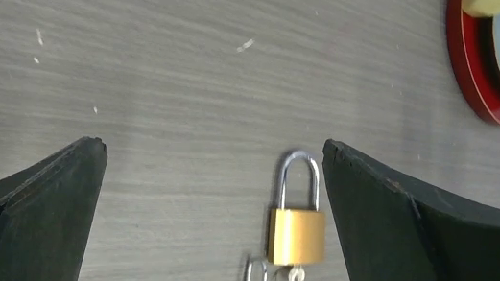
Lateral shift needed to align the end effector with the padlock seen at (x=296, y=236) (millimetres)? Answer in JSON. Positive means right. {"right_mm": 75}
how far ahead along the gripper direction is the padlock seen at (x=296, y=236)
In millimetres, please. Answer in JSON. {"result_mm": 47}
